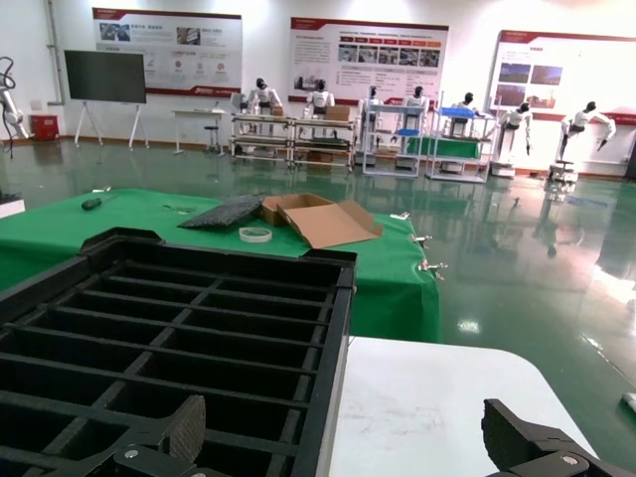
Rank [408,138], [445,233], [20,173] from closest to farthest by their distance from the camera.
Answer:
1. [445,233]
2. [20,173]
3. [408,138]

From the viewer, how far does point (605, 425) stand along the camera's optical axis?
1600 mm

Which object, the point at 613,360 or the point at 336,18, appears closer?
the point at 613,360

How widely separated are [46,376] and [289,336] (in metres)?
0.208

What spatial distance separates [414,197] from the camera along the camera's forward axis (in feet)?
16.889

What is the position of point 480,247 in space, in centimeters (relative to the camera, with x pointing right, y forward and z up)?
(147.0, 355.9, -6.3)

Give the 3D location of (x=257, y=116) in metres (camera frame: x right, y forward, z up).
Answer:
(-1.016, 6.357, 2.032)

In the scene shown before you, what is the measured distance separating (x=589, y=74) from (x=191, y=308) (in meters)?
7.832

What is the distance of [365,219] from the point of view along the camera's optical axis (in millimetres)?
1247

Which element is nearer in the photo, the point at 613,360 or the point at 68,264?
the point at 68,264

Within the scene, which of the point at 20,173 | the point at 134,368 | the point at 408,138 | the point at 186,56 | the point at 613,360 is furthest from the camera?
the point at 186,56

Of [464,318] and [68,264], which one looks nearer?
[68,264]

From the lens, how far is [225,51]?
22.608ft

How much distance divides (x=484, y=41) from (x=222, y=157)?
4872 millimetres

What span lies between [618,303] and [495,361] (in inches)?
112.00

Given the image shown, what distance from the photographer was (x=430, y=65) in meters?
6.555

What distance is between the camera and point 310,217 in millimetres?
1191

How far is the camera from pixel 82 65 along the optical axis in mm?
6629

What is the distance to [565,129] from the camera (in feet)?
20.049

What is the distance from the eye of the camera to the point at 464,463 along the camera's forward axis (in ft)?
1.241

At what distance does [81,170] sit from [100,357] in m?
6.034

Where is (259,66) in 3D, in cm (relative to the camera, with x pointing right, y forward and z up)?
(-107.3, 691.4, 312.1)

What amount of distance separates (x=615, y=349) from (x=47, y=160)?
716.5cm
